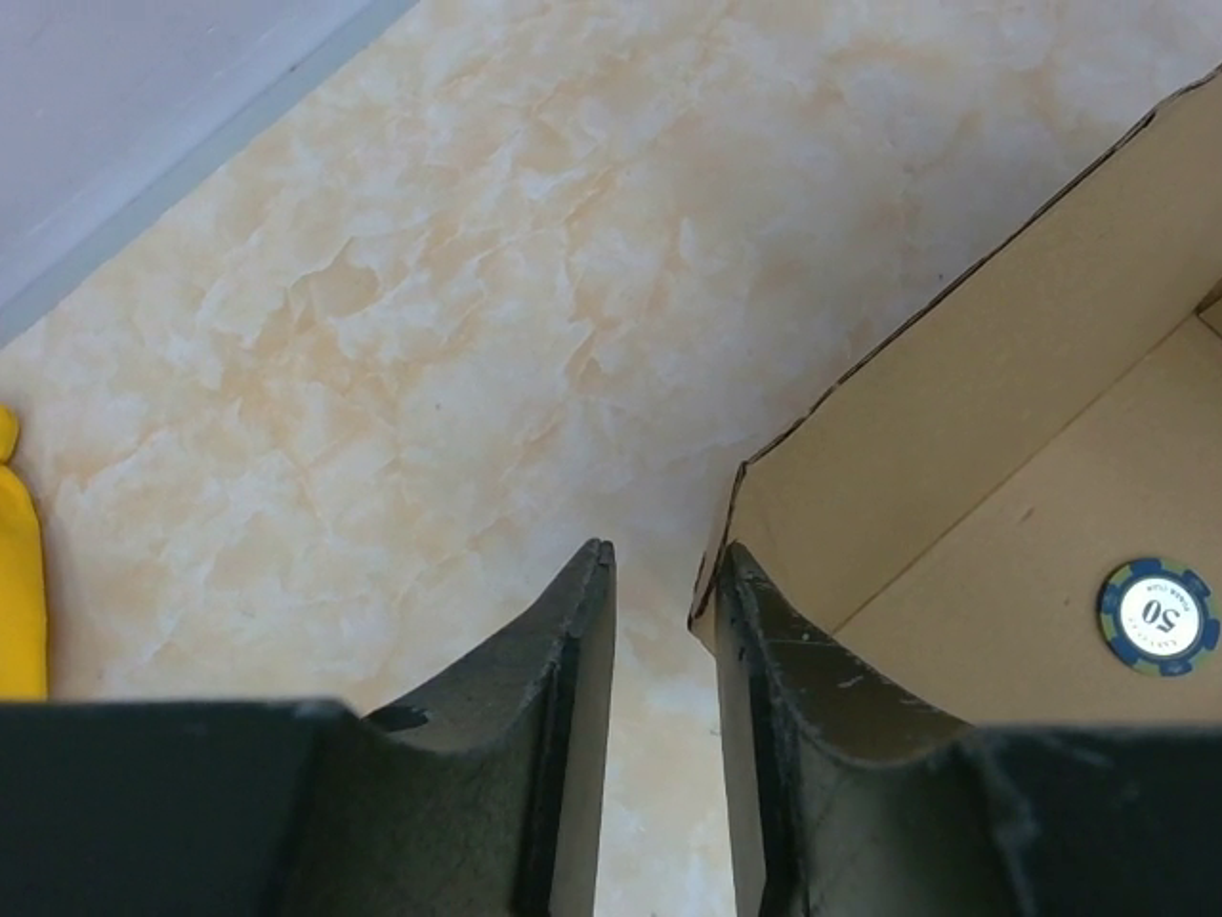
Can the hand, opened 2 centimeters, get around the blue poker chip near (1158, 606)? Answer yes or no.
no

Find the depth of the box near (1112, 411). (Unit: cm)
The depth is 29.9 centimeters.

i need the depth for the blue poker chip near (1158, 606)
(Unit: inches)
Its depth is about 11.1 inches.

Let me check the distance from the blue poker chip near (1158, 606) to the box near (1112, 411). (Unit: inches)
Close to 2.8 inches.

